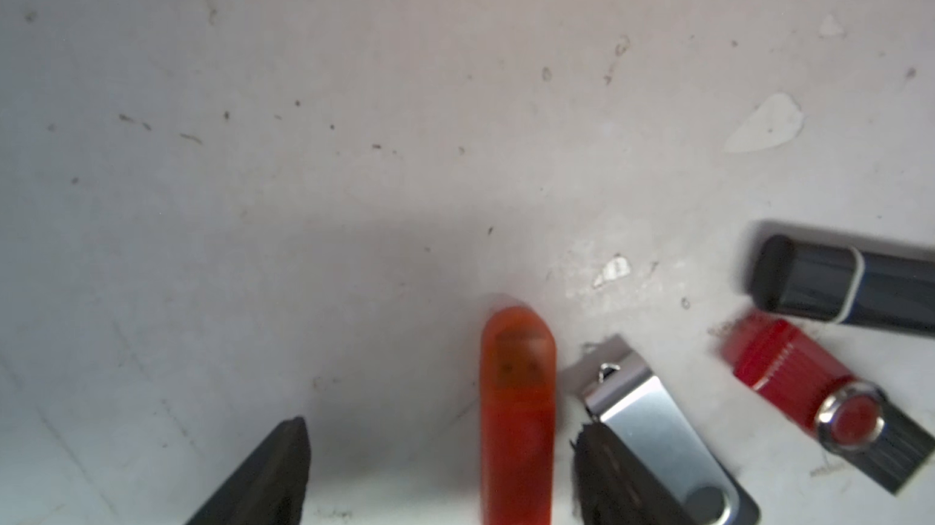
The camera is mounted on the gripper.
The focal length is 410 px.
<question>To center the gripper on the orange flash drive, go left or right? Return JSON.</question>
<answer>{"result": "right"}</answer>
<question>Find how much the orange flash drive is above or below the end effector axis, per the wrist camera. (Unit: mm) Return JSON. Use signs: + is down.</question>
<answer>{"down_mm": -6}</answer>
